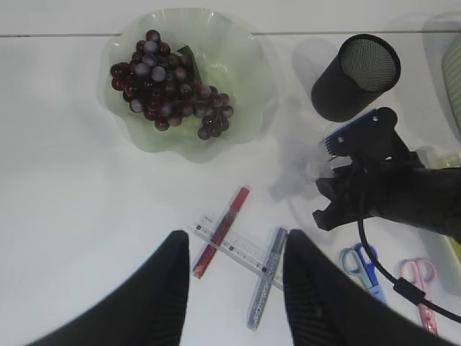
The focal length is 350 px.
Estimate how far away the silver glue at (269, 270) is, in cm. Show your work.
Real span ~ 13.2 cm
Endpoints: (250, 329), (284, 228)
Span in the image = sqrt((284 - 250)**2 + (329 - 228)**2) = 107 px
Depth = focal length * real span / span in the image = 350 * 13.2 / 107 = 43.2 cm
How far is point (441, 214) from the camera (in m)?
0.291
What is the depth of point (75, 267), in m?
0.437
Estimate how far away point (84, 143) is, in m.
0.477
